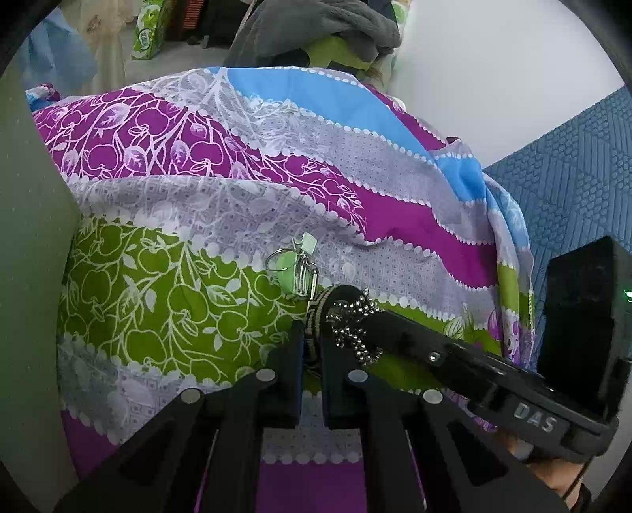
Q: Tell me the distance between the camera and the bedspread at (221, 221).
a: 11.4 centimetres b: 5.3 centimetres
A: a
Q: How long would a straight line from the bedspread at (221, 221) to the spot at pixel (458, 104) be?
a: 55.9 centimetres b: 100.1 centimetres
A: a
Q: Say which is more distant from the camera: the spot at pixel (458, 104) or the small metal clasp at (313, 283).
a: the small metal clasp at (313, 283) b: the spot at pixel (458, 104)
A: b
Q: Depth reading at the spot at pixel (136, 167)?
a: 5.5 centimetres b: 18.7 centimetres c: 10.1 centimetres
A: c
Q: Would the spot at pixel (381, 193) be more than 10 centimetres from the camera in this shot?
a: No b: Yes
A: b
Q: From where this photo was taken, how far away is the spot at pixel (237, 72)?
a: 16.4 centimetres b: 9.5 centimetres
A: a
